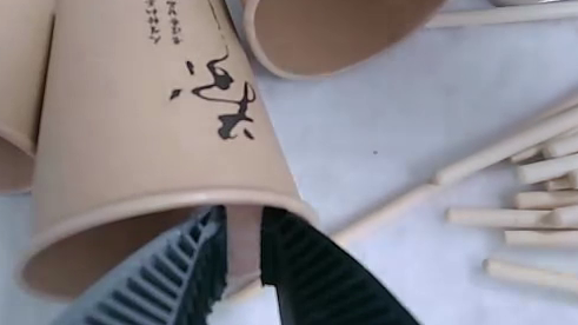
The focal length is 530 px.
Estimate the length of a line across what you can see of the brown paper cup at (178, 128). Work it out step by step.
Physical size ≈ 5.7 cm
Edges: (43, 112), (276, 140)
Apparent size = √((276 − 43)² + (140 − 112)²) = 235 px
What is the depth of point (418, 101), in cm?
17.9
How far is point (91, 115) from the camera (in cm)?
11.7
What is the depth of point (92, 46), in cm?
13.1
